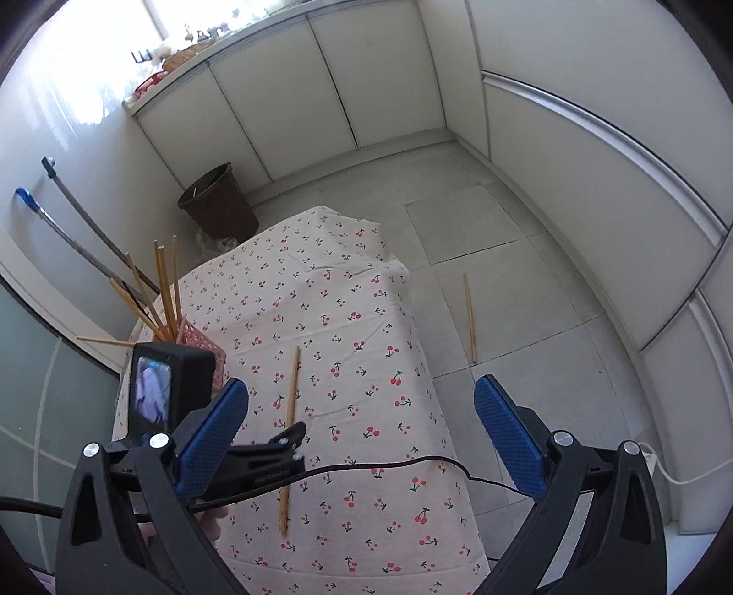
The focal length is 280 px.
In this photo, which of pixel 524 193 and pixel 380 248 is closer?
pixel 380 248

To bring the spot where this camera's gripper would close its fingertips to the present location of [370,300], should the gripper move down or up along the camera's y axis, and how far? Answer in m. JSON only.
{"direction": "up", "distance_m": 0.040}

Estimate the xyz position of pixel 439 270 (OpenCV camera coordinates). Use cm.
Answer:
(20.1, -8.4, 70.7)

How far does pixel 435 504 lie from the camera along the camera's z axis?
21.2cm

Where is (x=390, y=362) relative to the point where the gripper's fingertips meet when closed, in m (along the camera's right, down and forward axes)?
(0.032, 0.032, 0.190)

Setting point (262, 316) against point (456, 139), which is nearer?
point (262, 316)

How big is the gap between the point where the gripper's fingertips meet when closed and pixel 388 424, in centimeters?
17.6

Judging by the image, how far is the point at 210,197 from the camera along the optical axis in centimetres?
85.0

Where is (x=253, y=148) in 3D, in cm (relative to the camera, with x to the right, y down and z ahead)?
(-45.0, -64.4, 98.7)

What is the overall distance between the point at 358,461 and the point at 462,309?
0.457 m

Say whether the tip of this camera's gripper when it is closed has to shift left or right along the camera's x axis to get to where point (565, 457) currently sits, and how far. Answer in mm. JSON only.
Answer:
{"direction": "right", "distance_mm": 56}

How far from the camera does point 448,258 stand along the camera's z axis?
721 mm

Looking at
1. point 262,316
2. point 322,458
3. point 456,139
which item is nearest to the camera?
point 322,458

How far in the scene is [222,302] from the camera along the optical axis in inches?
18.33

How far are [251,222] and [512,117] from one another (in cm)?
99.5

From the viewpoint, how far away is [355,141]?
105.2 centimetres

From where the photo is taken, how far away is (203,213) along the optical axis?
2.931 feet

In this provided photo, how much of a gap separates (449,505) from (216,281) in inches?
21.04

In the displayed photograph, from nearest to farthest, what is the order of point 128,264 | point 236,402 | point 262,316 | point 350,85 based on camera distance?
point 236,402 → point 262,316 → point 128,264 → point 350,85

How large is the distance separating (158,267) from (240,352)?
181mm

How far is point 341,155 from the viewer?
110.1 centimetres

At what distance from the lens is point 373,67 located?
79.3 centimetres

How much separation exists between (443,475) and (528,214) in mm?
790

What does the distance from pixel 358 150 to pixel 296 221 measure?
75.3 centimetres

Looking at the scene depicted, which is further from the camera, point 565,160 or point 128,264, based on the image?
point 128,264

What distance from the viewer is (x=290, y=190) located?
47.39 inches

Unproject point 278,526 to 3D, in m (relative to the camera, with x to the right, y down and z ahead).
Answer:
(-0.093, 0.251, 0.233)
